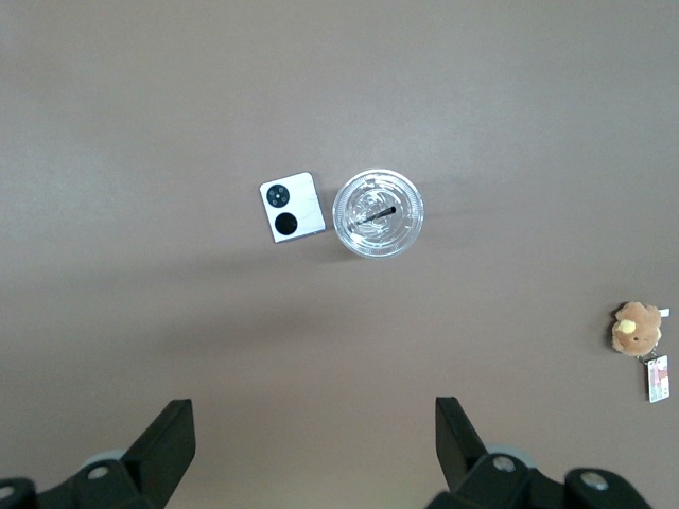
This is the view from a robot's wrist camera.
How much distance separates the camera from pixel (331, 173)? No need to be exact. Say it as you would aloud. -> twenty-three inches
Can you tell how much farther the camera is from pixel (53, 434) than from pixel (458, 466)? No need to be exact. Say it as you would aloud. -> twenty inches
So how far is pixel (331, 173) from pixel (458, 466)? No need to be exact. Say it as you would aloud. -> nineteen inches
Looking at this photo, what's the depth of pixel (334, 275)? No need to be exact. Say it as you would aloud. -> twenty-three inches
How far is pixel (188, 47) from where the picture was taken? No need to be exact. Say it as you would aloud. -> twenty-two inches
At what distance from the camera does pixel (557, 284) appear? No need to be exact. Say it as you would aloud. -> twenty-four inches
